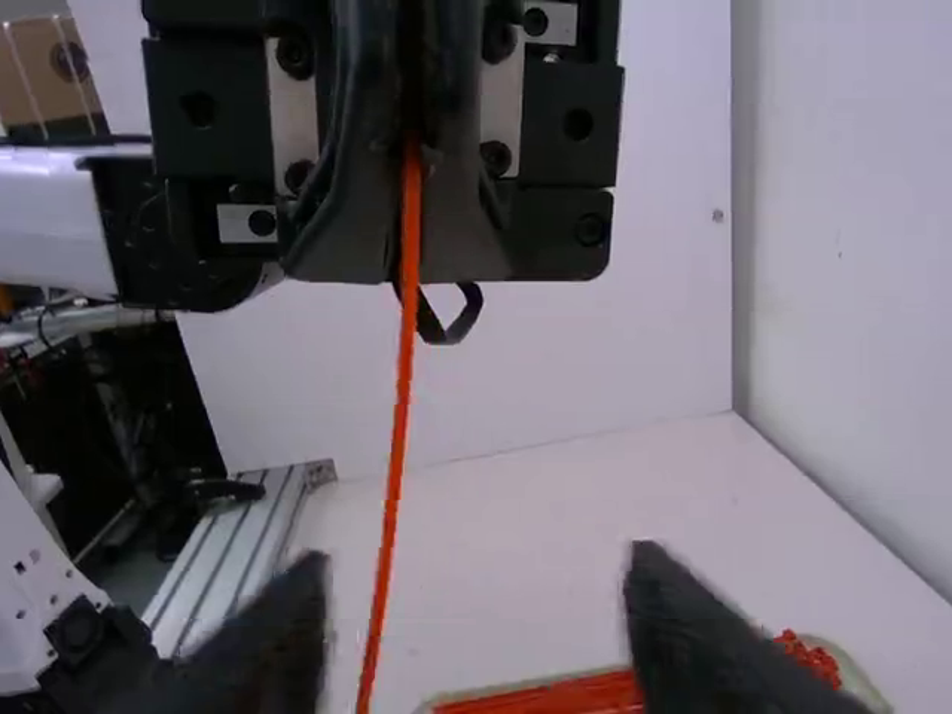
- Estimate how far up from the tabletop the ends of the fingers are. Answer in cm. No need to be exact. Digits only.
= 39
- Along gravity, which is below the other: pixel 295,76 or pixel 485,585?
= pixel 485,585
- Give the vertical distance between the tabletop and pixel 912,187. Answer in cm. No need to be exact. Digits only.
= 35
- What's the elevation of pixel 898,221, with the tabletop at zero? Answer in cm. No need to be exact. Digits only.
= 32
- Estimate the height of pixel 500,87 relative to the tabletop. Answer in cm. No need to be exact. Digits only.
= 46
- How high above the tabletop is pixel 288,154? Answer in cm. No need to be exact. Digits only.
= 46
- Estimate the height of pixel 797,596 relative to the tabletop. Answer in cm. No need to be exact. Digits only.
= 0
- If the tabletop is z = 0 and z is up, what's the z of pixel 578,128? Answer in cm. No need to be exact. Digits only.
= 45
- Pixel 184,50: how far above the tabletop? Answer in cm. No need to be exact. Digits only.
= 48
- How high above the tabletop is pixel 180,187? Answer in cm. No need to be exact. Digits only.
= 45
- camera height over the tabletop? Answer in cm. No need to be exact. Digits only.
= 45
